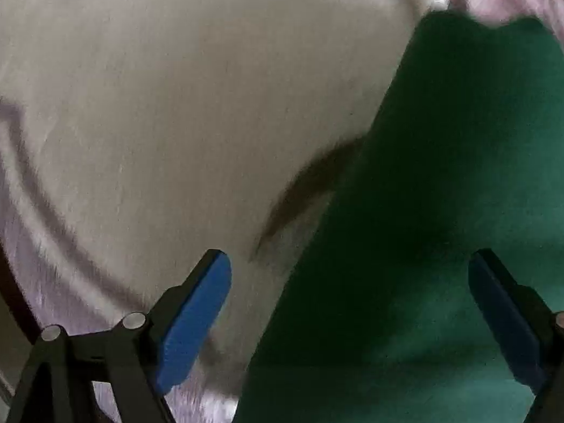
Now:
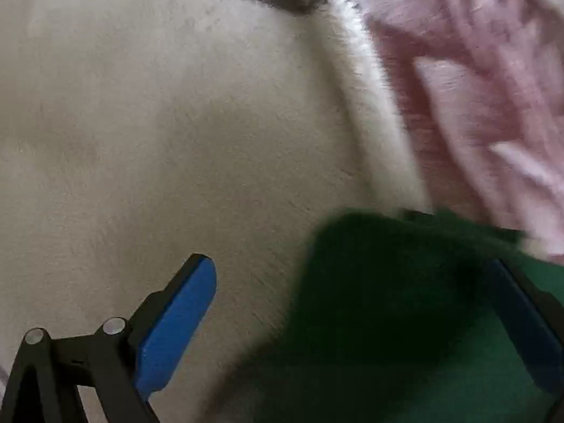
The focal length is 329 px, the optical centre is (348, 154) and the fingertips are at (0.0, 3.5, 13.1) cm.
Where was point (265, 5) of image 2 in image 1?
out of view
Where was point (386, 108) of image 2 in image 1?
out of view
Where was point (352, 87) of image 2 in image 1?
out of view
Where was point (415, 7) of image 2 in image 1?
out of view
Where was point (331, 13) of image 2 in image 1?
out of view
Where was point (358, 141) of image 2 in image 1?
[416, 9]
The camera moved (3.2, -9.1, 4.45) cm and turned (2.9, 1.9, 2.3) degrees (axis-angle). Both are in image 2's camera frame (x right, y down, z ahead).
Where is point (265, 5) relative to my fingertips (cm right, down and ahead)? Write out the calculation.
Match in image 1: out of view, so can't triangulate
Depth ≈ 19.0 cm
Right of the camera ≈ -5.3 cm
Down from the camera ≈ -9.5 cm
Offset = (right, down, depth) − fingertips = (-5.3, -9.5, 19.0) − (0.0, 3.5, 13.1) = (-5.3, -13.0, 5.9) cm
Between the fingers? no
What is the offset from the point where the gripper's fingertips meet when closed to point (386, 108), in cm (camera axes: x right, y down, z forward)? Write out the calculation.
Match in image 1: out of view, so can't triangulate
Depth ≈ 18.1 cm
Right of the camera = (x − centre x) × depth ÷ focal length = (386 − 348) × 18.1 ÷ 329 = 2.1 cm
Down from the camera = (y − centre y) × depth ÷ focal length = (108 − 154) × 18.1 ÷ 329 = -2.5 cm
Offset = (right, down, depth) − fingertips = (2.1, -2.5, 18.1) − (0.0, 3.5, 13.1) = (2.1, -6.0, 5.0) cm
Between the fingers? no
